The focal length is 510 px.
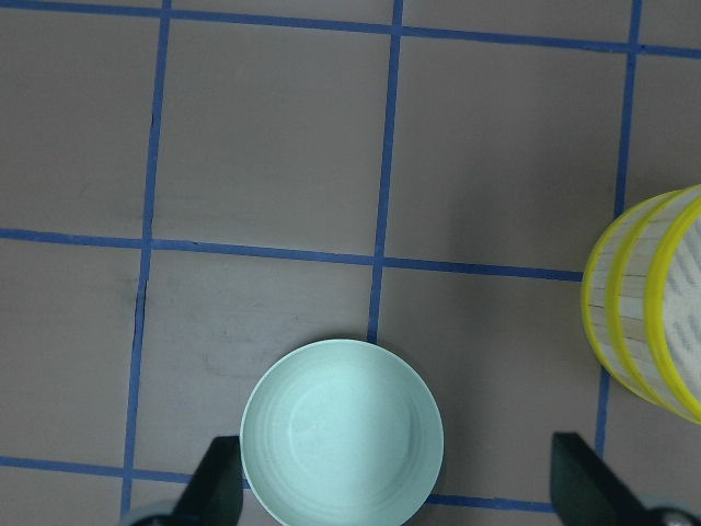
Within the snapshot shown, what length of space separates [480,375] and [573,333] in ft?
0.343

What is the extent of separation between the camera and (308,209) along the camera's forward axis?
0.525 metres

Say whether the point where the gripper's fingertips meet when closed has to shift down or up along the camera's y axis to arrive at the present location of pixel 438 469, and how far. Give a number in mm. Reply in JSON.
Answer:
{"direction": "down", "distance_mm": 144}

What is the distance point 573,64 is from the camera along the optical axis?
0.521 meters

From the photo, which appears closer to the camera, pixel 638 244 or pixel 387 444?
pixel 638 244

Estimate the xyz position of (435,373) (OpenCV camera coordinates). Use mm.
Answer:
(83, 115, 523)

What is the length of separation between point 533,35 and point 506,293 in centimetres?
26.8

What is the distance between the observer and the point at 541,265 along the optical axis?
52.0 cm

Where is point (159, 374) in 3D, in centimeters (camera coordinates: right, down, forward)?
(-20.4, 11.7, 52.7)

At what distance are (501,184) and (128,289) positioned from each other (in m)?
0.401

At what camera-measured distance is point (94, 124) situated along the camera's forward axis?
20.79 inches

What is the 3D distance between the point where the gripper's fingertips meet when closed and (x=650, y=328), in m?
0.325

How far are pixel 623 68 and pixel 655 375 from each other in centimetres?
31.4

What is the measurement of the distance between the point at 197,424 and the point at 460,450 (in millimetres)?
273

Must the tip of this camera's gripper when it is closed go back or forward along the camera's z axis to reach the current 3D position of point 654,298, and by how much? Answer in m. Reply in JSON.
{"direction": "forward", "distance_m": 0.234}

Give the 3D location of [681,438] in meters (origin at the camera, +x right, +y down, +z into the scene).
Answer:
(0.335, 0.182, 0.517)

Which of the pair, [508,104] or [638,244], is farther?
[508,104]

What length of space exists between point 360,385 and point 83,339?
293mm

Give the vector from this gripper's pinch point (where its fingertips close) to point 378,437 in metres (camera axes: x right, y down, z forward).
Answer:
(0.012, 0.122, 0.360)

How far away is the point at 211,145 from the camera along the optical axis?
1.728 feet

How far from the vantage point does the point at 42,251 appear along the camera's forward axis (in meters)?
0.528

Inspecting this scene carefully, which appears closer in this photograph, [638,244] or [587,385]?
[638,244]

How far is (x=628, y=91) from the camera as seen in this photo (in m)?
0.520

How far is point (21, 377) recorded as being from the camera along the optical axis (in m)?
0.528

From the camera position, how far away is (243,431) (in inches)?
19.67
